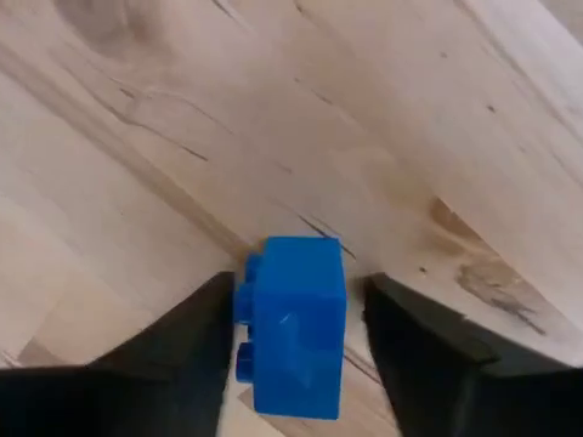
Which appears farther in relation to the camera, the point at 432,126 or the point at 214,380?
the point at 432,126

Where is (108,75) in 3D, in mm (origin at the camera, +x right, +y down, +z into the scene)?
(-48, -37, 100)

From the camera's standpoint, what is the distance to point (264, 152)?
0.104 m

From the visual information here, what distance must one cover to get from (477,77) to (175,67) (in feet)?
0.242

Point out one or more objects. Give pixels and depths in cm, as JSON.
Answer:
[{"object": "small blue studded block", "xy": [294, 322], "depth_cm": 8.8}]

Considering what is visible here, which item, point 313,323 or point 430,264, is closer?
point 313,323

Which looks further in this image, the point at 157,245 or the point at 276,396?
the point at 157,245

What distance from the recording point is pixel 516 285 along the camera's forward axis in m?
0.112

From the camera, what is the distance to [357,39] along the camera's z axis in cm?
9.5

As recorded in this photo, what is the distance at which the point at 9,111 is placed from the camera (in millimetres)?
104

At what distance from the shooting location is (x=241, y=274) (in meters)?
0.115

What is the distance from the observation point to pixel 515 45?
94mm

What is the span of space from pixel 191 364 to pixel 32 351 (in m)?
0.101

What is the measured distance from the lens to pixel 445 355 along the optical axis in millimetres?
68

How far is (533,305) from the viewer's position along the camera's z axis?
0.114m

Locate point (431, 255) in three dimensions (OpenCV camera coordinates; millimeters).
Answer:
(38, 10, 111)

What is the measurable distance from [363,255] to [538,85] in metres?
0.058

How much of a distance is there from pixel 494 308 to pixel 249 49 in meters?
0.097
